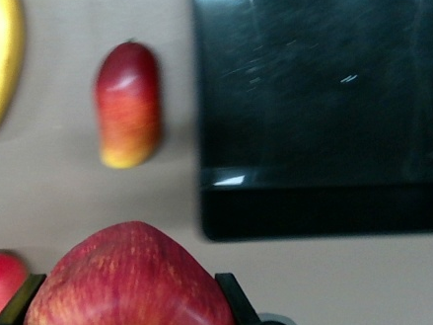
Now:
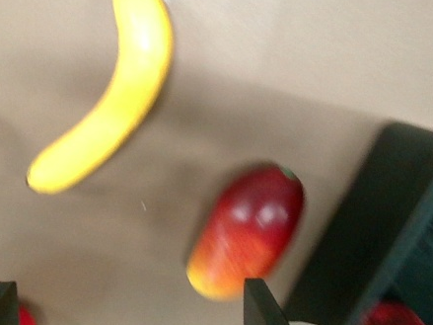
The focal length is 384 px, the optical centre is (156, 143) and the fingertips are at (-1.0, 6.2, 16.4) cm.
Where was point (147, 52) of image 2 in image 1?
out of view
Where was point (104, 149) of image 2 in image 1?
out of view
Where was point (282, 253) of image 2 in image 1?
[155, 102]
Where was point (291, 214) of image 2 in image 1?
[144, 68]
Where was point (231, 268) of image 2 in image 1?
[120, 128]
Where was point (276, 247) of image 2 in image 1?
[145, 97]
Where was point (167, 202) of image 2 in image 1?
[70, 114]
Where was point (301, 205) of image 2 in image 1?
[152, 61]
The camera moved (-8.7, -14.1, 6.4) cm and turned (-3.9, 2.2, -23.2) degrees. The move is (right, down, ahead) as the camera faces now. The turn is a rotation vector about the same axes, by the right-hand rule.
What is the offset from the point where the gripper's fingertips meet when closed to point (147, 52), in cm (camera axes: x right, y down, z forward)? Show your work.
Match in image 1: out of view, so can't triangulate
Depth by eye ≈ 26.4 cm
Right of the camera = (x - centre x) * depth / focal length = (147 - 156) * 26.4 / 384 = -0.6 cm
Down from the camera = (y - centre y) * depth / focal length = (52 - 143) * 26.4 / 384 = -6.3 cm
From the fingertips = (right, down, depth) - fingertips = (-0.6, -6.3, 26.4) - (-1.0, 6.2, 16.4) = (0.4, -12.5, 10.0) cm
Is that point where the fingertips would close? no
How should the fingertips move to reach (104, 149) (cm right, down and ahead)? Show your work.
Match in image 1: out of view, so can't triangulate
Depth by eye ≈ 28.5 cm
Right of the camera = (x - centre x) * depth / focal length = (104 - 156) * 28.5 / 384 = -3.9 cm
Down from the camera = (y - centre y) * depth / focal length = (149 - 143) * 28.5 / 384 = 0.4 cm
From the fingertips = (right, down, depth) - fingertips = (-3.9, 0.4, 28.5) - (-1.0, 6.2, 16.4) = (-2.9, -5.8, 12.1) cm
Is that point where the fingertips would close? no
